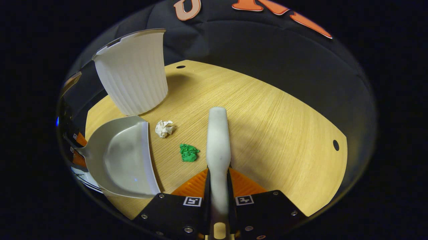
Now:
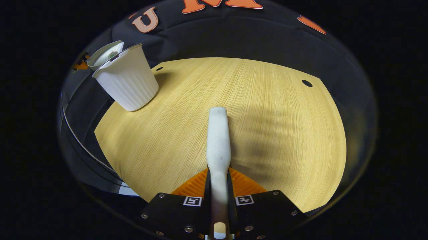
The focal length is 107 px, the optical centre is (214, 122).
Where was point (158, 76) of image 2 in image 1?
[172, 78]
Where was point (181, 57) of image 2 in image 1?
[209, 62]
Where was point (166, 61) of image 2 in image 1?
[192, 60]
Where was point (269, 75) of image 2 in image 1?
[301, 120]
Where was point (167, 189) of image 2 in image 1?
[133, 210]
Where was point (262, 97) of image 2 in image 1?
[283, 153]
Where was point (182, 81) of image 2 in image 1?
[195, 94]
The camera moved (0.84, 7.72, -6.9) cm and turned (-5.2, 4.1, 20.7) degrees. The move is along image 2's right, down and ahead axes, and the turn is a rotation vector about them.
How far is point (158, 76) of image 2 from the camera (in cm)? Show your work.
In image 1: (172, 78)
Lens distortion: too large to triangulate
Estimated depth: about 39.9 cm
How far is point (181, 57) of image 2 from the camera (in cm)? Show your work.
In image 1: (209, 62)
Lens distortion: too large to triangulate
Estimated depth: about 46.4 cm
